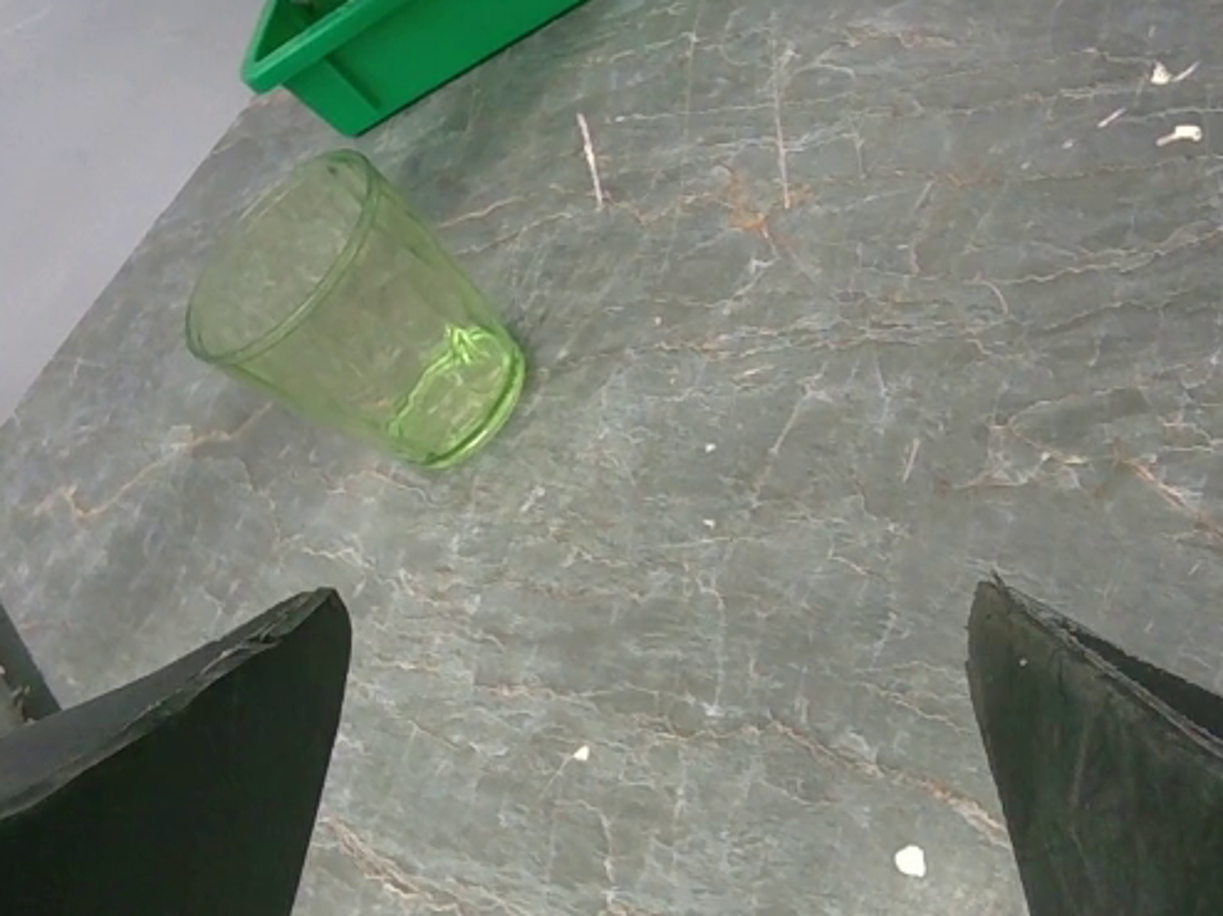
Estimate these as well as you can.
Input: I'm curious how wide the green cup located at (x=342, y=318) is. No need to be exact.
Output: Just about 0.07 metres.
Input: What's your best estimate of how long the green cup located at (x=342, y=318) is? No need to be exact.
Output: About 0.11 metres, I think.
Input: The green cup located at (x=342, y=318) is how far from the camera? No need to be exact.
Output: 0.32 metres or so.
